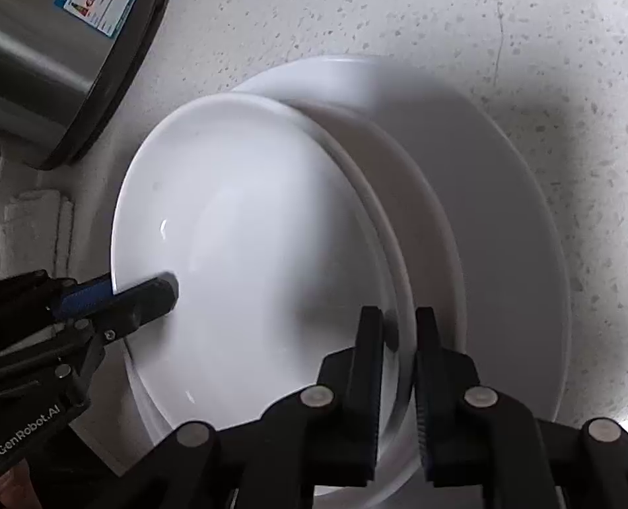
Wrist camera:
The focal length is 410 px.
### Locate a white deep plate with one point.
(x=261, y=246)

